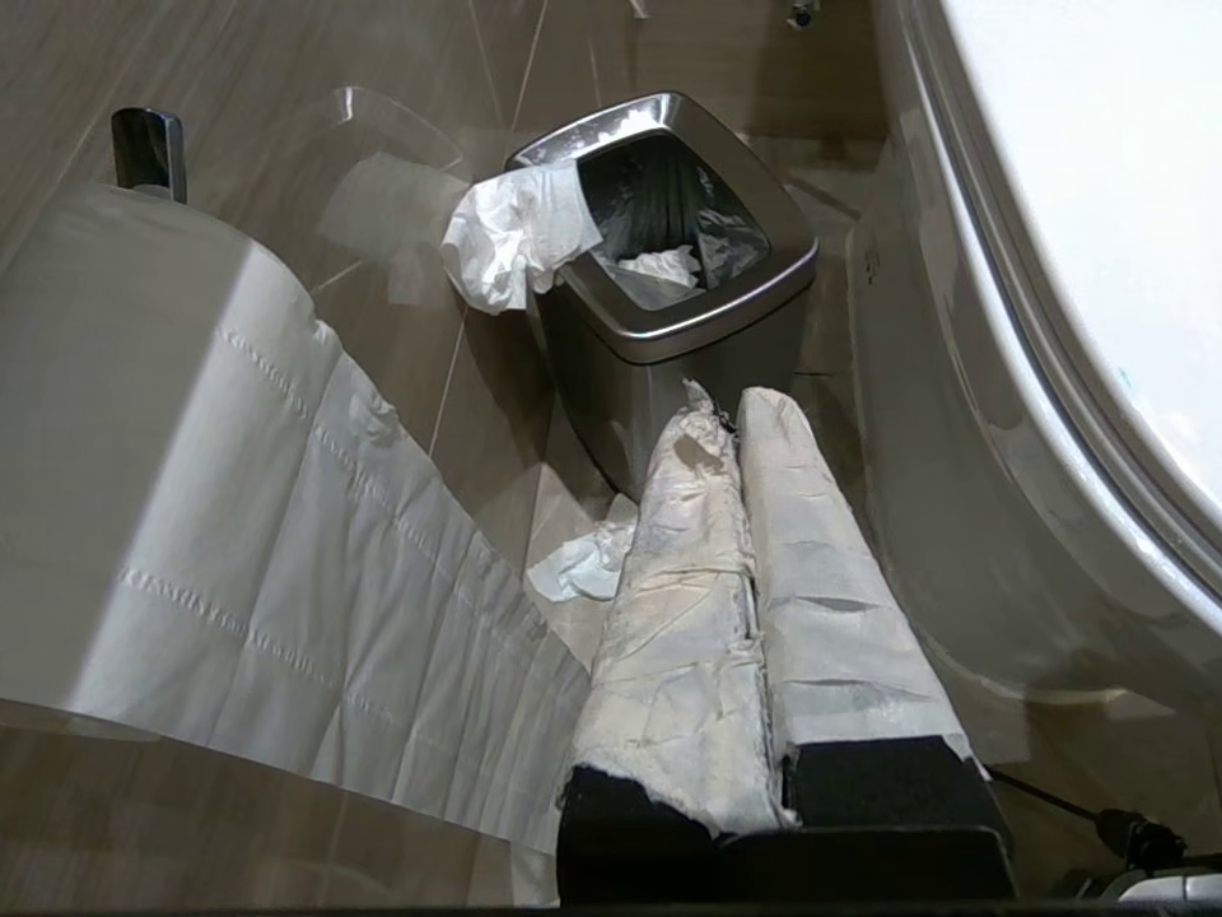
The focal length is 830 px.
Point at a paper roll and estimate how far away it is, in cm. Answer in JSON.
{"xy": [168, 552], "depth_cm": 15.2}
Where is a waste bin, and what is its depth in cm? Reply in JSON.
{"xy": [643, 333], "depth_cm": 56.8}
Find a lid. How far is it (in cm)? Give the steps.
Position in the image: (666, 163)
Endpoints: (557, 272), (770, 173)
Size in the image = √((770 - 557)² + (272 - 173)²) = 235 px
Real size ≈ 18.5 cm
Distance from the camera = focal length × real size / size in the image = 830 × 18.5 / 235 = 65.3 cm
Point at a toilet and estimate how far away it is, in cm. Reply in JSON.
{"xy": [1157, 252], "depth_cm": 36.6}
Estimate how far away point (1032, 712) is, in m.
0.696
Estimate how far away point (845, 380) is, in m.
0.895
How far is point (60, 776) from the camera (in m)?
0.249
